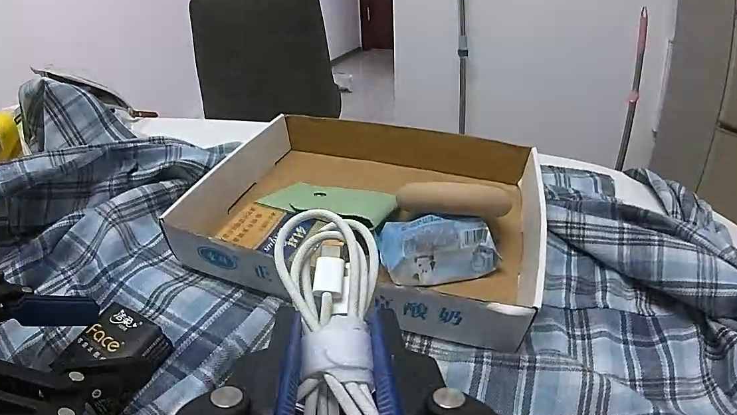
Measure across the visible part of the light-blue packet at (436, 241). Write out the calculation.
Real size ≈ 4.4 cm
Endpoints: (433, 215), (443, 283)
Apparent size = √((443 - 433)² + (283 - 215)²) = 69 px
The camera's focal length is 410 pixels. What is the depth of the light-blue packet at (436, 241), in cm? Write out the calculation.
Distance = focal length · real size / apparent size = 410 · 4.4 / 69 = 26.1 cm
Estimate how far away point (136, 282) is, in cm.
26.7
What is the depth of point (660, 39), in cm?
86.5
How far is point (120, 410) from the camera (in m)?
0.185
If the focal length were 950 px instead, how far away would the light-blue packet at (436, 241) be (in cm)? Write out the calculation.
Distance = focal length · real size / apparent size = 950 · 4.4 / 69 = 60.6 cm
